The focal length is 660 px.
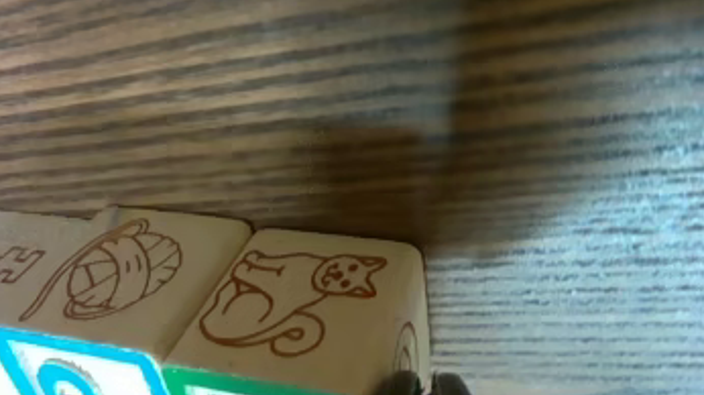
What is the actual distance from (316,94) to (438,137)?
0.019 meters

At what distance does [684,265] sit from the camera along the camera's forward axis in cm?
9.4

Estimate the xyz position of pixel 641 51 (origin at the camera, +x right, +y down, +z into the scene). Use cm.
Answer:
(3.6, -1.8, 7.7)

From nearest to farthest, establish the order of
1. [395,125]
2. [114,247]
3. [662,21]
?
[662,21] → [395,125] → [114,247]

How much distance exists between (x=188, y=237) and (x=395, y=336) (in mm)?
41

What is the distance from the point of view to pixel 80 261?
0.115 metres

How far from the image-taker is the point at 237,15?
0.306ft

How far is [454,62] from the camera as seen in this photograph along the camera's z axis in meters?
0.087

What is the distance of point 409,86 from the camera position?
0.298 feet

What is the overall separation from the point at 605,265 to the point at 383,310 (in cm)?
3.5

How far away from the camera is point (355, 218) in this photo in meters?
0.109

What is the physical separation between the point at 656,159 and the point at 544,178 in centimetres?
1.6

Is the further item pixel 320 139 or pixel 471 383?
pixel 471 383

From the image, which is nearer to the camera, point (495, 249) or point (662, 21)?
point (662, 21)

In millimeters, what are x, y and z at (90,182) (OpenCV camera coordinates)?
(-46, -3, 124)

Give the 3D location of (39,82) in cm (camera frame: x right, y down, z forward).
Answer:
(-5.1, -1.9, 11.3)

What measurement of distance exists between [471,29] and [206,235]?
0.189ft

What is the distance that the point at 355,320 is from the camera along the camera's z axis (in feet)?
0.314

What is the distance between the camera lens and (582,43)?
7.9 centimetres

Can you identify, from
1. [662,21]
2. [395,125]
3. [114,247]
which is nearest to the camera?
[662,21]

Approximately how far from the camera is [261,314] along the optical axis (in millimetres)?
99

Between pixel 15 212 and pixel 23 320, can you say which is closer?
pixel 23 320
